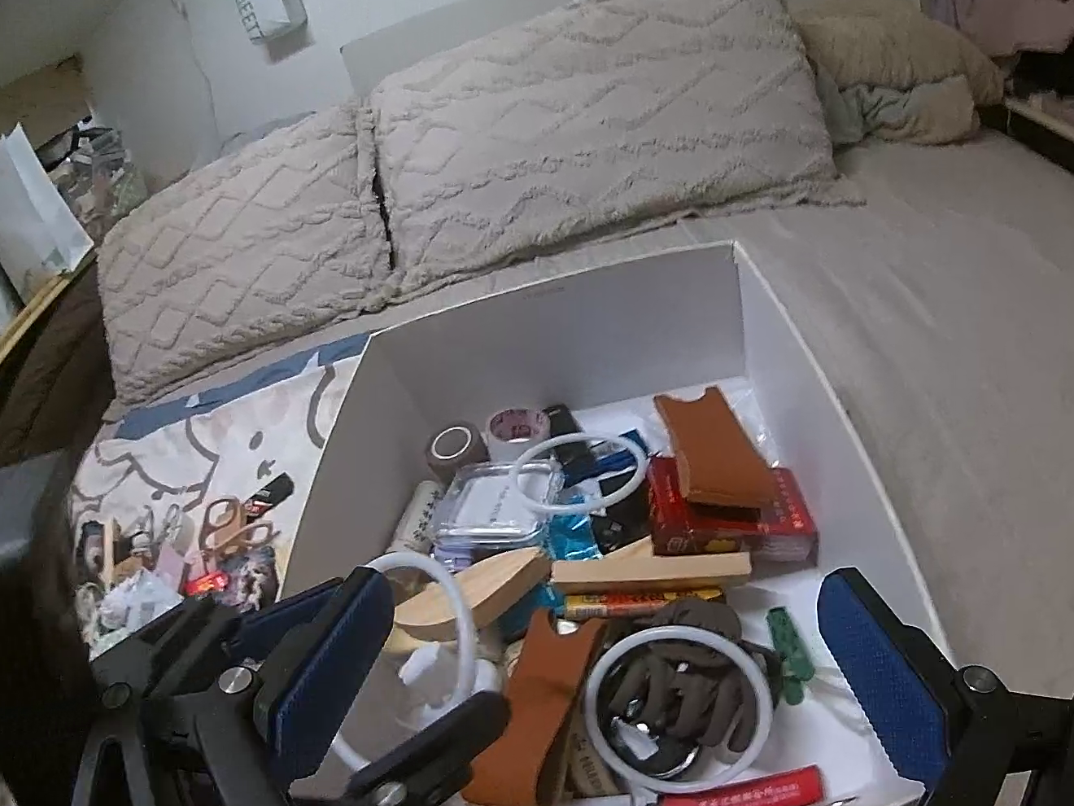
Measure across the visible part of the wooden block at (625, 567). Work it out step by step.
True size ≈ 9.7 cm
Edges: (553, 570), (750, 563)
Apparent size = √((750 - 553)² + (570 - 563)²) = 197 px
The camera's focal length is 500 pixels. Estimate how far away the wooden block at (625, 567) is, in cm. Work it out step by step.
Distance from the camera = focal length · true size / apparent size = 500 · 9.7 / 197 = 24.6 cm
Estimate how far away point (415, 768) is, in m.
0.096
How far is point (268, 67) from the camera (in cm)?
74.6
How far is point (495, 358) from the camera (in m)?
0.346
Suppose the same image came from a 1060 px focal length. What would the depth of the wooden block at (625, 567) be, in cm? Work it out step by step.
Distance from the camera = focal length · true size / apparent size = 1060 · 9.7 / 197 = 52.2 cm
